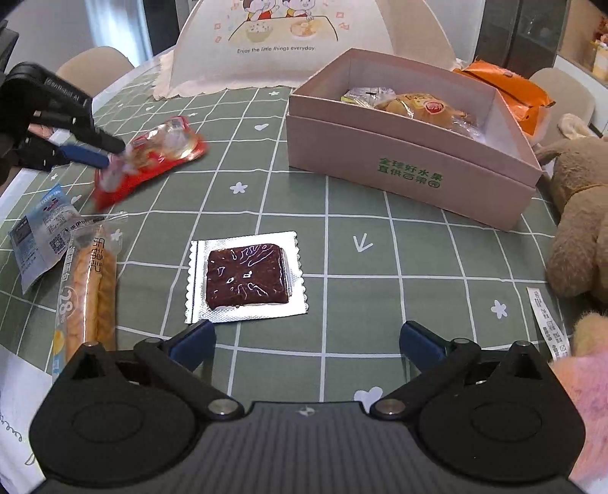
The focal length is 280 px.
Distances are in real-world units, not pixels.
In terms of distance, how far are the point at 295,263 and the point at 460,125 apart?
8.68 inches

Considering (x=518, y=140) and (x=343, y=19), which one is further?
(x=343, y=19)

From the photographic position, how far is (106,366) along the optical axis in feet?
0.20

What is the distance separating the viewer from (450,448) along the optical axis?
0.04 m

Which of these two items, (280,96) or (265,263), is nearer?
(265,263)

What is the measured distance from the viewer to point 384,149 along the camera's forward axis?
18.6 centimetres

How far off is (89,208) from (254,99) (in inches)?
9.28

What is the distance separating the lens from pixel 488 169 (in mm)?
161

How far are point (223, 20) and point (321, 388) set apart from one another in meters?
0.49

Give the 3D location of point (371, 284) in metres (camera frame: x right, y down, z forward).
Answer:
(0.039, 0.017, 0.167)

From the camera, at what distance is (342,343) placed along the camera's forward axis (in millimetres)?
146

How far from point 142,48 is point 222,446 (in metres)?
3.47

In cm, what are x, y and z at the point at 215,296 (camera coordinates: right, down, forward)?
(-5.2, 2.3, 15.7)

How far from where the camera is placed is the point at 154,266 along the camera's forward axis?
17.4cm

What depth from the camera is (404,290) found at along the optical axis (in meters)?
0.16

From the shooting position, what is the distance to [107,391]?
0.05m

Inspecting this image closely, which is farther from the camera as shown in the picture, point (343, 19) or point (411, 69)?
point (343, 19)

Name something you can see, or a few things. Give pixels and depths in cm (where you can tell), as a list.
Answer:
- blue-white packet [38, 232]
- silver-wrapped dark brown snack [245, 276]: 16.5 cm
- white paper bag [281, 42]: 32.5 cm
- long orange bread-stick packet [87, 289]: 13.2 cm
- pink box [410, 160]: 18.3 cm
- orange bag [505, 91]: 25.8 cm
